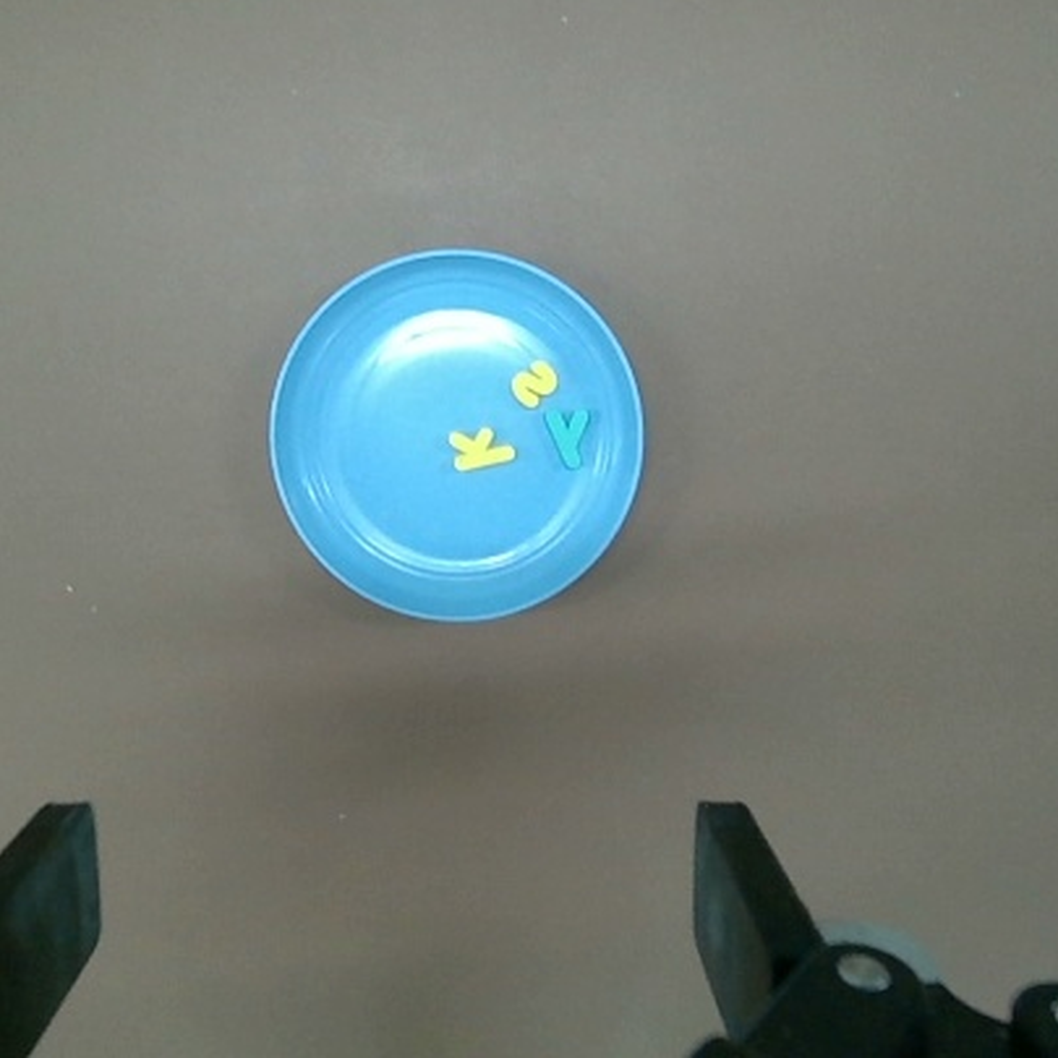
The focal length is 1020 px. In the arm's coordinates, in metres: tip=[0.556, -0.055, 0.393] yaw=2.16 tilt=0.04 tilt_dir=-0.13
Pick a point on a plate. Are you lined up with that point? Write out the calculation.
Plate: pixel (461, 434)
Where the gripper would land: (464, 471)
Error right in the image ≈ -0.002 m
Error up in the image ≈ 0.019 m
Image right, in the arm's axes = (cos(yaw), sin(yaw)) = (cos(2.16), sin(2.16)) = (-0.556, 0.831)
Image up, in the arm's axes = (-sin(yaw), cos(yaw)) = (-0.831, -0.556)
Move = error right × image right + error up × image up = -0.002 × (-0.556, 0.831) + 0.019 × (-0.831, -0.556) = (-0.015, -0.012) m
Goal = tip + move = (0.556, -0.055) + (-0.015, -0.012) = (0.541, -0.067) m
Length of the move = √((-0.015)² + (-0.012)²) = 0.019 m
Lined up (within 0.02 m)? 0.019 < 0.02, so yes
